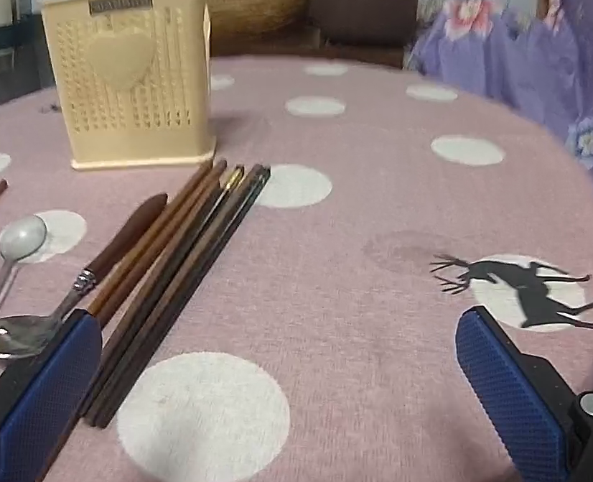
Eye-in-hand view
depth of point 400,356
19.5 centimeters
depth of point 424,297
22.9 centimeters
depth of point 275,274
24.7 centimeters
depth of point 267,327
21.3 centimeters
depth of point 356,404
17.4 centimeters
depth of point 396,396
17.6 centimeters
